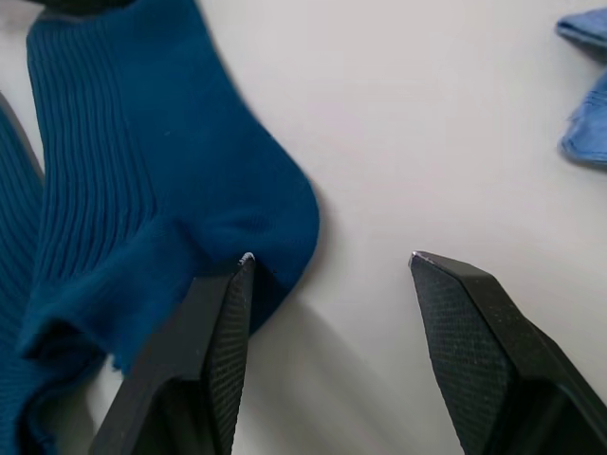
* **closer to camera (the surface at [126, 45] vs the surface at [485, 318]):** the surface at [485, 318]
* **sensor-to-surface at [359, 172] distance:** 11.5 cm
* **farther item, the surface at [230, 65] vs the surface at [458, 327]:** the surface at [230, 65]
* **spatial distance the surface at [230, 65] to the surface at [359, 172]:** 7.0 cm
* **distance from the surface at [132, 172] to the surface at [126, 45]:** 6.4 cm
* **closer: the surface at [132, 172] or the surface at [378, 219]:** the surface at [378, 219]
